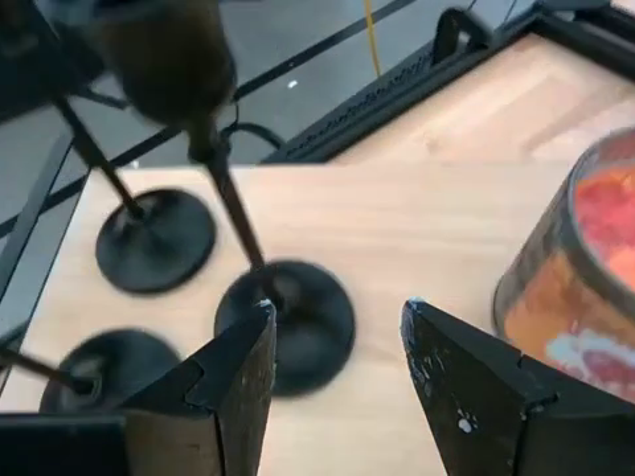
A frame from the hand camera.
depth of the spot at (252, 107)
A) 1001 mm
B) 1758 mm
C) 570 mm
B
How far from the camera would you say the spot at (97, 406) is?
A) 363 mm
B) 97 mm
C) 188 mm
C
The spot at (455, 267) or the spot at (36, 144): which one is nearer the camera?
A) the spot at (455, 267)
B) the spot at (36, 144)
A
Between the spot at (229, 353) and the spot at (584, 304), which is further from where the shot was taken?
A) the spot at (584, 304)
B) the spot at (229, 353)
A
distance camera the spot at (393, 302)
A) 319 mm
B) 213 mm
B
Distance, the spot at (97, 406) to the spot at (36, 144)?
A) 2020 mm
B) 3227 mm
A
The spot at (252, 107) is how far from the spot at (229, 353)?
A) 1791 mm
B) 701 mm
C) 1121 mm
D) 2863 mm
A
How far is the spot at (584, 304) located from the spot at (393, 302)?
A) 213 mm
B) 139 mm
C) 91 mm
C
